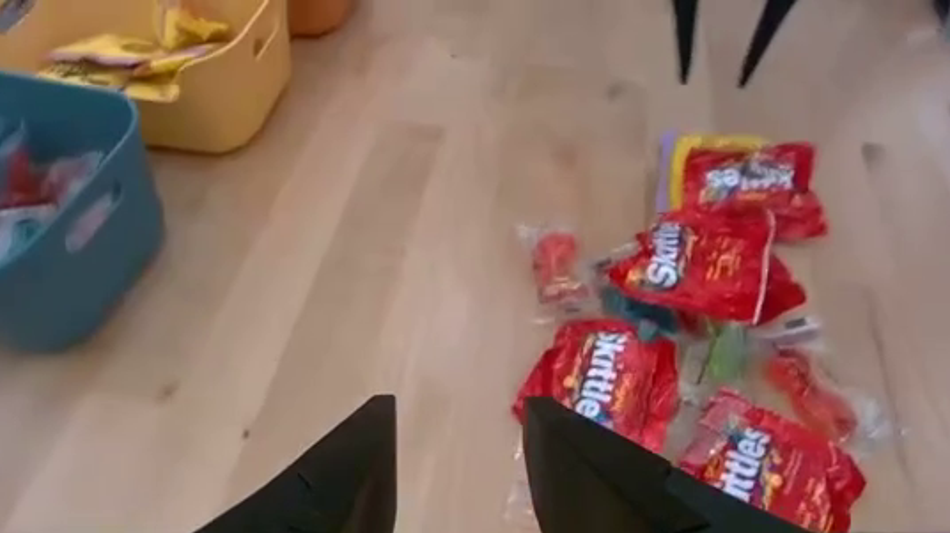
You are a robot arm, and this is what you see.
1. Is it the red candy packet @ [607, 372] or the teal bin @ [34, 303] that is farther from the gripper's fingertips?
the teal bin
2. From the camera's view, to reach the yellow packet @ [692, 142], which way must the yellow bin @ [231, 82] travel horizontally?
right
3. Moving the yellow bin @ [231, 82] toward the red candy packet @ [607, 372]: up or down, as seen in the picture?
down
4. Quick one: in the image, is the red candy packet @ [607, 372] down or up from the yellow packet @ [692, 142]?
down
